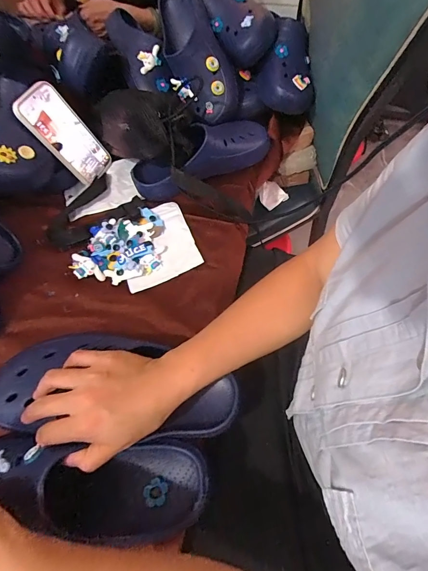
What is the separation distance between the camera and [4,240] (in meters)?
0.54

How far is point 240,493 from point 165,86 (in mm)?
681

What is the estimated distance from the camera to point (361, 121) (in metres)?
0.54

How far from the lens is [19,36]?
0.58 meters

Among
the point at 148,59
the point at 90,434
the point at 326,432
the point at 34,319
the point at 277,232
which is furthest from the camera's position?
the point at 277,232

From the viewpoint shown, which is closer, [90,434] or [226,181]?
[90,434]

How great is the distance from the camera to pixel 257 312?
399 mm

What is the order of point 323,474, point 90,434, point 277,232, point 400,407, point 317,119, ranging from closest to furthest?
point 400,407
point 323,474
point 90,434
point 317,119
point 277,232

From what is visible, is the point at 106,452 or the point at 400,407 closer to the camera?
the point at 400,407

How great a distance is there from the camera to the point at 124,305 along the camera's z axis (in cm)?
51.7

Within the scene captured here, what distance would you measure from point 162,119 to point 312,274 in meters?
0.34

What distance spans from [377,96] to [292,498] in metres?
0.60

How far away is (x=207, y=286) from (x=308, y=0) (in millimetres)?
620

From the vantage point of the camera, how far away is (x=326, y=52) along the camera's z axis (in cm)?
54.5

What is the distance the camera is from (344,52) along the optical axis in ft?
1.60

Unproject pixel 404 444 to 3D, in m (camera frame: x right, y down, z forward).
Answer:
(0.116, 0.093, 0.196)

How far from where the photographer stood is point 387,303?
240mm

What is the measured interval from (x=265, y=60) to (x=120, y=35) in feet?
0.92

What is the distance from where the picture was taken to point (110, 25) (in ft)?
1.98

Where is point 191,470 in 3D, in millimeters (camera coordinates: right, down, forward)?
(-18, 196, 396)

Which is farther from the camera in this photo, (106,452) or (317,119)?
(317,119)

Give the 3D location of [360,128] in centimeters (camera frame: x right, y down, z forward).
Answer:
(27.7, -29.5, 55.2)

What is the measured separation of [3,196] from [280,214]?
0.53 m
